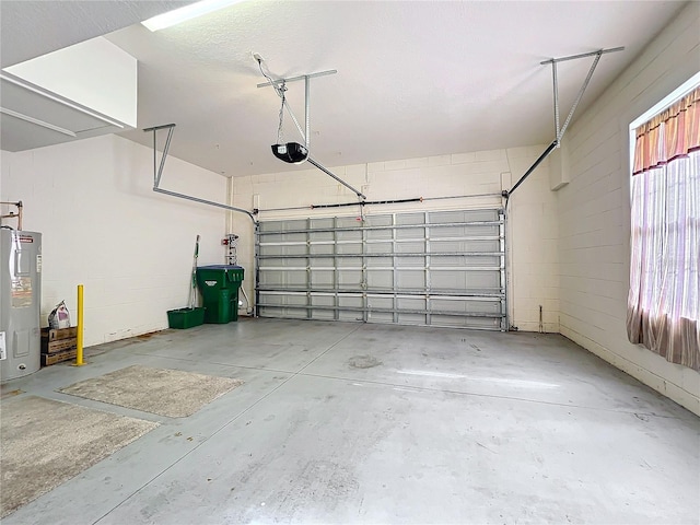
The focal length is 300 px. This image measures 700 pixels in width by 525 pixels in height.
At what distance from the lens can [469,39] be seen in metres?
2.56

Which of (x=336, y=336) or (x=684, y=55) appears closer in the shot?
(x=684, y=55)

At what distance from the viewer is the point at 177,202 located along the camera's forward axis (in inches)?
219

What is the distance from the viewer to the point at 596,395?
8.42ft

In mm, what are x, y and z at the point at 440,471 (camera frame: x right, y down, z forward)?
(501, 1162, 1638)

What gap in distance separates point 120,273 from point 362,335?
3.92m

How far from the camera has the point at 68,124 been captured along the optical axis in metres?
2.72

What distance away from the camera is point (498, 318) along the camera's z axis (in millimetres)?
5199

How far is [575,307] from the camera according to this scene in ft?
14.1

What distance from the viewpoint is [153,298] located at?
5113 millimetres

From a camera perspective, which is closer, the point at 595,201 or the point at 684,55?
the point at 684,55

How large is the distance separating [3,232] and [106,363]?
168 centimetres

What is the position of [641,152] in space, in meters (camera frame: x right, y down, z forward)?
(2.80, -1.05, 2.83)

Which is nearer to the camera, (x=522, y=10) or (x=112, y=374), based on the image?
(x=522, y=10)

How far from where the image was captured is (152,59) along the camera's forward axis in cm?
278

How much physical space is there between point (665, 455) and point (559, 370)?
1.49m

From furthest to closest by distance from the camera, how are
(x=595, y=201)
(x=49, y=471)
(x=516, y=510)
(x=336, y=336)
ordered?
1. (x=336, y=336)
2. (x=595, y=201)
3. (x=49, y=471)
4. (x=516, y=510)

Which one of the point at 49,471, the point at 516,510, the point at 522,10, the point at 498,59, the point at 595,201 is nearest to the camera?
the point at 516,510

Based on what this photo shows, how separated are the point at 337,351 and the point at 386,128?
3292mm

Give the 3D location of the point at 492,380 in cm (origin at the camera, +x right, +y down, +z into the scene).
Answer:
(142, 117, 294)

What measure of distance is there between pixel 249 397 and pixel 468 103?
409 cm

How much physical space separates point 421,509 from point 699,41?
11.9ft

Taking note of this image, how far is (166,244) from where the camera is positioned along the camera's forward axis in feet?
17.6
